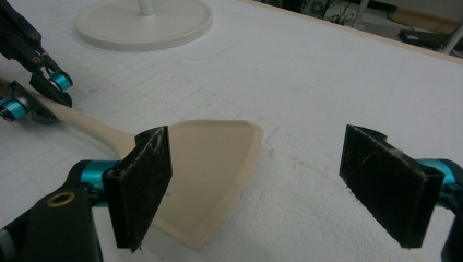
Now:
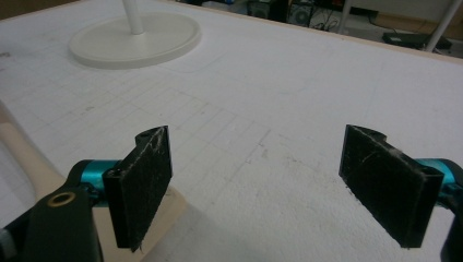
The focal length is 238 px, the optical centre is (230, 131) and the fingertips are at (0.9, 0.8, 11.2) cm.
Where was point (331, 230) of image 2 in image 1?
[335, 241]
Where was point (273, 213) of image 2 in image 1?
[275, 217]
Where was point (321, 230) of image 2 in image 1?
[324, 240]
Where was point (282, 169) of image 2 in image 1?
[287, 171]
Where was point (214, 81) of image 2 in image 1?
[223, 71]
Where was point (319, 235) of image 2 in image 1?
[322, 244]
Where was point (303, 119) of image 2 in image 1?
[313, 119]
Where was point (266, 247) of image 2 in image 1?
[266, 253]
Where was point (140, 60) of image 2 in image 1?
[148, 43]
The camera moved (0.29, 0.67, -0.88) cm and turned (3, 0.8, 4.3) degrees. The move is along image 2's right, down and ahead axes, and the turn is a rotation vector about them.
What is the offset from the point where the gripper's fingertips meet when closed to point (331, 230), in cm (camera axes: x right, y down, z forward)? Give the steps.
Match in image 1: (335, 241)
Lens distortion: small
Without the rotation = (335, 241) rotated by (-3, -0.8, -4.3) degrees = (342, 247)
Parallax in y = 247 - 230 = 17 px
Pixels from centre = 247 - 131 = 116 px
Depth = (focal length * move down - pixels from centre * move ahead) / parallax = (238 * 0.67 - 116 * (-0.88)) / 17 = (159.46 - (-102.08)) / 17 = 261.54 / 17 = 15.4 cm
Right of the camera = (x - centre x) * depth / focal length = (331 - 230) * 15.4 / 238 = 6.5 cm
Down from the camera = (y - centre y) * depth / focal length = (230 - 131) * 15.4 / 238 = 6.4 cm
Offset = (right, down, depth) - fingertips = (6.5, 6.4, 15.4) - (0.9, 0.8, 11.2) = (5.6, 5.6, 4.2) cm
If I closed now, would that point be between the fingertips? no
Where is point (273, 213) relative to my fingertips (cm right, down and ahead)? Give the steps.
Match in image 1: (275, 217)
Lens distortion: small
Without the rotation = (275, 217) rotated by (-3, -0.8, -4.3) degrees = (279, 228)
Parallax in y = 228 - 213 = 15 px
Pixels from centre = 228 - 131 = 97 px
Depth = (focal length * move down - pixels from centre * move ahead) / parallax = (238 * 0.67 - 97 * (-0.88)) / 15 = (159.46 - (-85.36)) / 15 = 244.82 / 15 = 16.3 cm
Right of the camera = (x - centre x) * depth / focal length = (273 - 230) * 16.3 / 238 = 2.9 cm
Down from the camera = (y - centre y) * depth / focal length = (213 - 131) * 16.3 / 238 = 5.6 cm
Offset = (right, down, depth) - fingertips = (2.9, 5.6, 16.3) - (0.9, 0.8, 11.2) = (2.0, 4.8, 5.1) cm
If I closed now, would that point be between the fingertips? no
